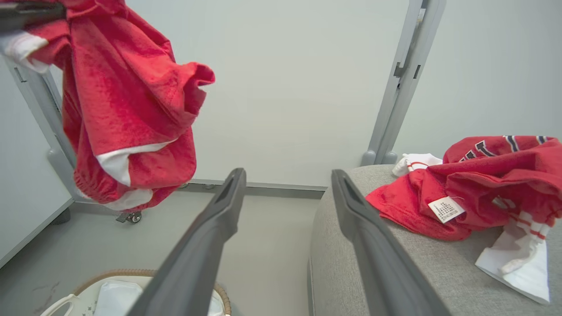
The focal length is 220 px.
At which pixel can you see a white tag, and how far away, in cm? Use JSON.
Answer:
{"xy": [447, 210], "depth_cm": 23.9}

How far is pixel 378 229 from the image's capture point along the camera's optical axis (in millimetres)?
73

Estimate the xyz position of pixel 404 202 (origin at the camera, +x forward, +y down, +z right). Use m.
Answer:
(0.283, 0.061, 0.165)

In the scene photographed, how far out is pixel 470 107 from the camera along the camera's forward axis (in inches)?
23.60

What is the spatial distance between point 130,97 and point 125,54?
0.119 feet

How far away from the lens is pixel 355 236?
7.8 centimetres

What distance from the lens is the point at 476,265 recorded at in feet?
0.73

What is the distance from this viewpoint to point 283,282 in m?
0.55

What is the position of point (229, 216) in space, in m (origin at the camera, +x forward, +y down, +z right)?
(0.083, 0.023, -0.020)

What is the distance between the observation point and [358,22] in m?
0.51

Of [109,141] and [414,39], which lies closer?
[109,141]

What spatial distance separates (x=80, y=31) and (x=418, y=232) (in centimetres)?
39.9

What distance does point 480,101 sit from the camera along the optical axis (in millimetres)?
589

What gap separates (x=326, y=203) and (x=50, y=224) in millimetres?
875

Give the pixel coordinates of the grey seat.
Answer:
(347, 246)

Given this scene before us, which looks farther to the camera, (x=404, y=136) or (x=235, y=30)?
(x=404, y=136)

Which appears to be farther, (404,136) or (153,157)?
(404,136)

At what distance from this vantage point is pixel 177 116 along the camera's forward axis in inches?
7.39

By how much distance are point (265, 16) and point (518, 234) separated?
1.934 ft
